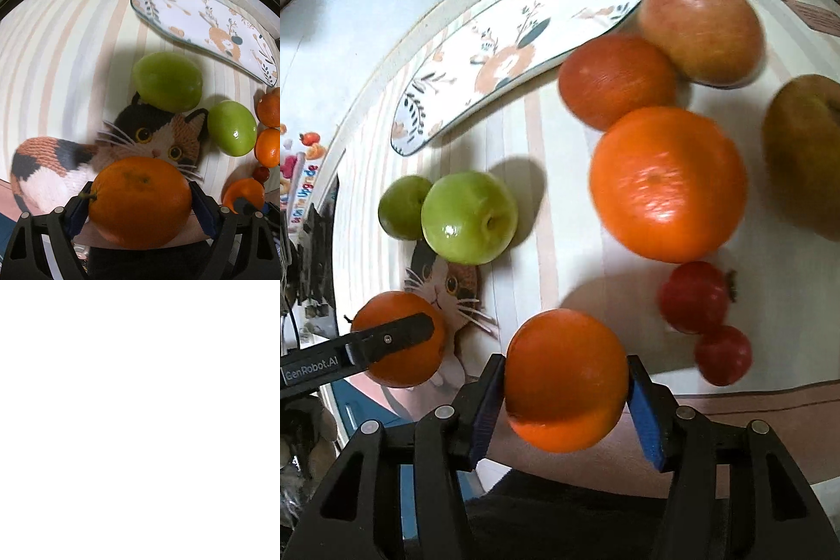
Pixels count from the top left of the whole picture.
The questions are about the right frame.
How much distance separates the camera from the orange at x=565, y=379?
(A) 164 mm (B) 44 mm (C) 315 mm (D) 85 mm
D
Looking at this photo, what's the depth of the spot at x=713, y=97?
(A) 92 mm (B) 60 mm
A
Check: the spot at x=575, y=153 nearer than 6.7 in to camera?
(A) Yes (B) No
A
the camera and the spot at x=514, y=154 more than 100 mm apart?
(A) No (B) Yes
B
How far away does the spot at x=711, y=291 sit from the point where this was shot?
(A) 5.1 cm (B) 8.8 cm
B
